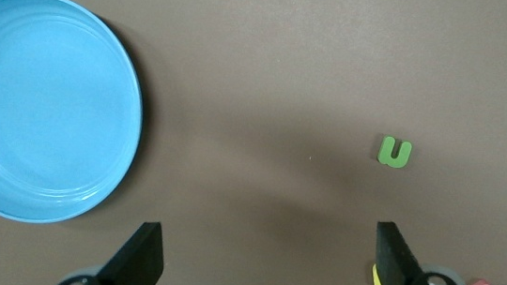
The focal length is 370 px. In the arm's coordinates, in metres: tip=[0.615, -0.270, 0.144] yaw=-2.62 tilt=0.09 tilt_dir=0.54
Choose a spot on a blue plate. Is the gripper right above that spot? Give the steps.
Blue plate: pixel (66, 103)
Where the gripper would land: (298, 147)
Offset right in the image ≈ -0.209 m
Offset up in the image ≈ 0.039 m
Image right, in the arm's axes = (cos(yaw), sin(yaw)) = (cos(-2.62), sin(-2.62)) = (-0.867, -0.498)
Image up, in the arm's axes = (-sin(yaw), cos(yaw)) = (0.498, -0.867)
Move = offset right * image right + offset up * image up = -0.209 * (-0.867, -0.498) + 0.039 * (0.498, -0.867) = (0.201, 0.070) m
Target = tip + move = (0.615, -0.270) + (0.201, 0.070) = (0.816, -0.200) m
Distance to move = sqrt(0.201^2 + 0.070^2) = 0.213 m
Lined up (within 0.02 m)? 0.213 >= 0.02, so no
